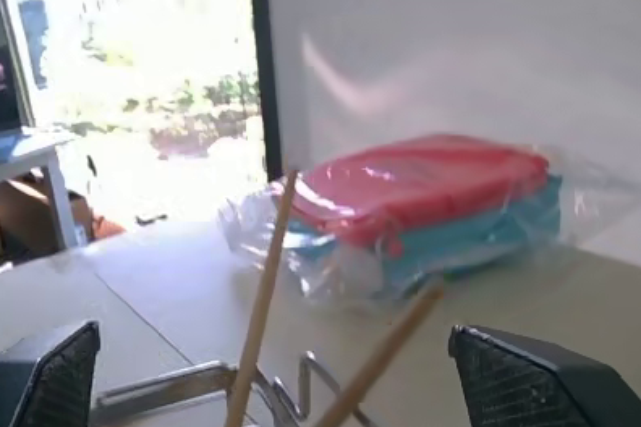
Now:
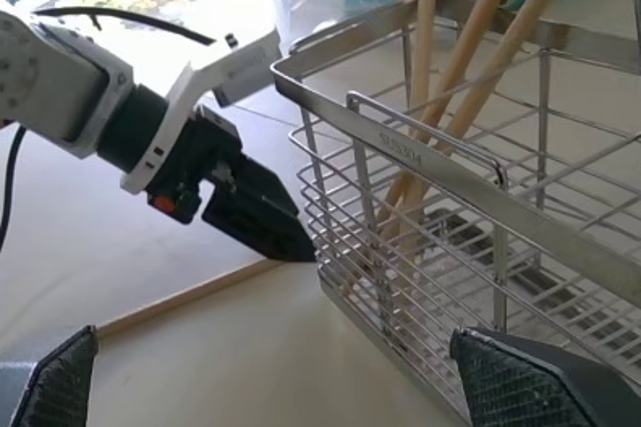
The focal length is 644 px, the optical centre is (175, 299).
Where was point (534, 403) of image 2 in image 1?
on the gripper
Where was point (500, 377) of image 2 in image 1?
on the gripper
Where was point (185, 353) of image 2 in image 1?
out of view
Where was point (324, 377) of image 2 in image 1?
out of view
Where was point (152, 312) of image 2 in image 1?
out of view
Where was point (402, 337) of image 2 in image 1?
out of view
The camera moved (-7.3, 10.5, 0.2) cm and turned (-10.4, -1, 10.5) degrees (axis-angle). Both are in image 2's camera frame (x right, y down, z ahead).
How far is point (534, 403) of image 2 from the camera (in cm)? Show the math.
In image 1: it moves with the camera, so can't triangulate
Depth by eye ≈ 7.8 cm
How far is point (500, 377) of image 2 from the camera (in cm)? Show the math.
In image 1: it moves with the camera, so can't triangulate
Depth by eye ≈ 8.7 cm
